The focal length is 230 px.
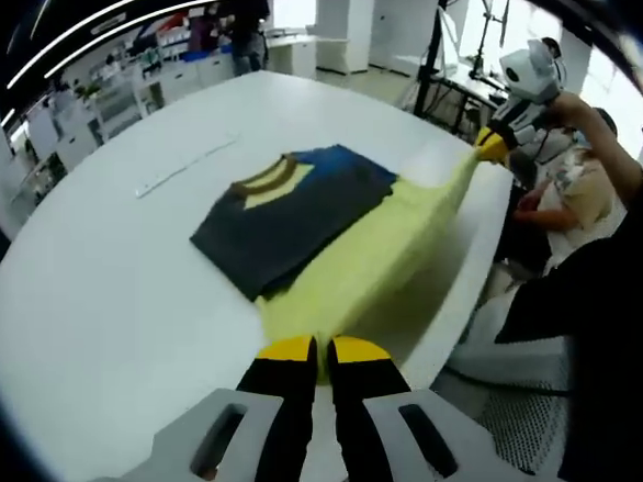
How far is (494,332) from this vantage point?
0.224 metres

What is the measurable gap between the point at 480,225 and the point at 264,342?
0.388m

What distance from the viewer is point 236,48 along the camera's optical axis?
1.600 meters

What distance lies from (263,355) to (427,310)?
237 millimetres

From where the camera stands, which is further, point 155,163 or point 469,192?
point 155,163

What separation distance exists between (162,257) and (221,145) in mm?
300

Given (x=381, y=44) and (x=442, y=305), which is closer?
(x=442, y=305)

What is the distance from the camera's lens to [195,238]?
31.1cm

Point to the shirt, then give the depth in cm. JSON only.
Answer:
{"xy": [290, 215], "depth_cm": 33.1}

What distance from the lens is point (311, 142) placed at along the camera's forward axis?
472 millimetres

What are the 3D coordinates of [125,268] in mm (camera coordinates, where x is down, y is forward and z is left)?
(46, 276, 317)

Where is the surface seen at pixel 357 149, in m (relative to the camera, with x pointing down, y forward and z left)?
(-0.190, 0.457, -0.074)

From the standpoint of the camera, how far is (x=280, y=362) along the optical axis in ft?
0.280

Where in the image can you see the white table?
(103, 309)

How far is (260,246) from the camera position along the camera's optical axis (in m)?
0.297

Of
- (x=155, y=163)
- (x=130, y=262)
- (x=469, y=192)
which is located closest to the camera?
(x=130, y=262)

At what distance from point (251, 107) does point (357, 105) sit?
0.320 metres

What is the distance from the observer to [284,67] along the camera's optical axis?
2302 millimetres

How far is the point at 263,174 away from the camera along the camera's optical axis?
399 millimetres
